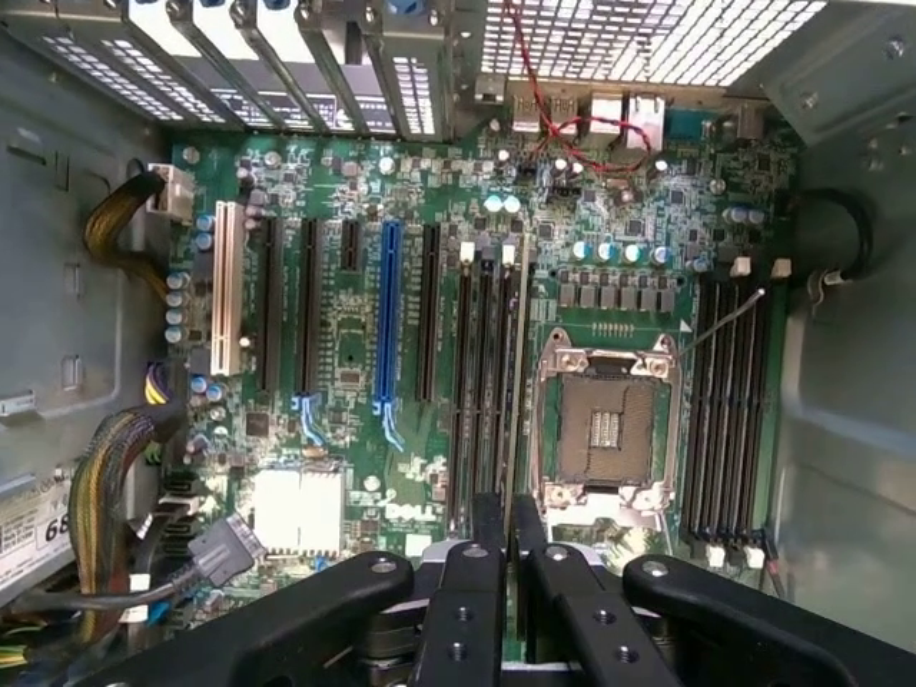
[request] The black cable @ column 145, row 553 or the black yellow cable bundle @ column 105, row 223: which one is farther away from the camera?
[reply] the black cable
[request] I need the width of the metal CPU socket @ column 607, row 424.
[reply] about 1.9 inches
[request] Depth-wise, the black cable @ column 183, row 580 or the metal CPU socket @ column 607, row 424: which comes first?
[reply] the black cable
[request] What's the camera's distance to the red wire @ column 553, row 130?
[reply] about 9.8 inches
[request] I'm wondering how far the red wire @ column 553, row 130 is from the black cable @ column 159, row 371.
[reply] about 8.3 inches
